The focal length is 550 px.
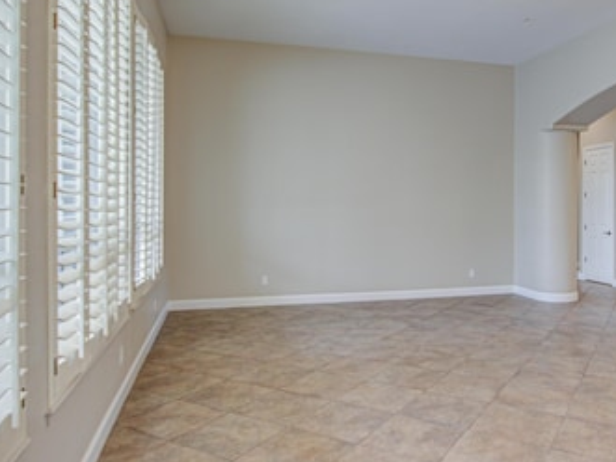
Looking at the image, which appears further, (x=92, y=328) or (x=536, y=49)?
(x=536, y=49)

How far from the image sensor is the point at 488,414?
11.6ft

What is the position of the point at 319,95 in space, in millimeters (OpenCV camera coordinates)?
(175, -1794, 7244)

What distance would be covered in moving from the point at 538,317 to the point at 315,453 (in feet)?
13.5

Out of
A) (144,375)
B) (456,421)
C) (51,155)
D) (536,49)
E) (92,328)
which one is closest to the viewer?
(51,155)

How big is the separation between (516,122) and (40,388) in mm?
7061

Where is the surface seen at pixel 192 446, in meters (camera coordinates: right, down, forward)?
(-0.61, 1.19, 3.34)

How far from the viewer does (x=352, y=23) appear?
6.06 metres

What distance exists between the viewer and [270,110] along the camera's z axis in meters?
7.17

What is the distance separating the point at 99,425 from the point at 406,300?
487 cm

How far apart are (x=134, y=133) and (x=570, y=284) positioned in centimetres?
577

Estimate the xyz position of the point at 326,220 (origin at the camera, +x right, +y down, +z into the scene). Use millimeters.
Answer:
(283, -148, 7359)

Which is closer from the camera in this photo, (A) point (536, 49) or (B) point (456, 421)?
(B) point (456, 421)

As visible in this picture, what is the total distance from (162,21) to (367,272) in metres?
3.95

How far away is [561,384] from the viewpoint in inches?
158

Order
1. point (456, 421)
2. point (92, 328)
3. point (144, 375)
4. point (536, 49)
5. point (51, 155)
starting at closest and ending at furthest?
point (51, 155), point (92, 328), point (456, 421), point (144, 375), point (536, 49)

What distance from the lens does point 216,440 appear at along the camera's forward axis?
3.39 m

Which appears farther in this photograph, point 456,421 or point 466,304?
point 466,304

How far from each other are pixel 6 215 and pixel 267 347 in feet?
12.4

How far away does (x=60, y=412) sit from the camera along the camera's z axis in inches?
97.9

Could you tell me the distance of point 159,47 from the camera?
5.87 meters

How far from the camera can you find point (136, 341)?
4612 mm

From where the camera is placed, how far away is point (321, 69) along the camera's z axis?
7220mm
